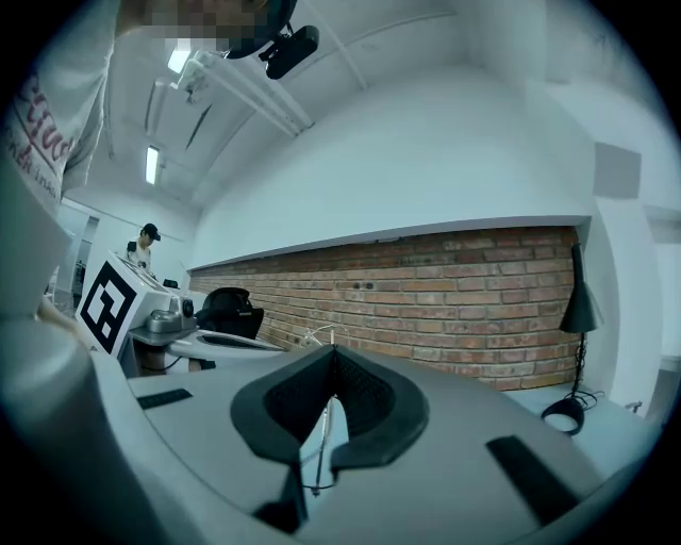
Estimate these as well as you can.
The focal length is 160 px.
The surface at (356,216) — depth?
76.6 cm.

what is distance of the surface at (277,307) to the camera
111.7 cm.

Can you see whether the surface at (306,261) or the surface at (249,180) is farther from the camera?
The surface at (249,180).

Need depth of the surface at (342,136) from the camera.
100.1 cm.

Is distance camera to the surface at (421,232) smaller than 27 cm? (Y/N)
N.

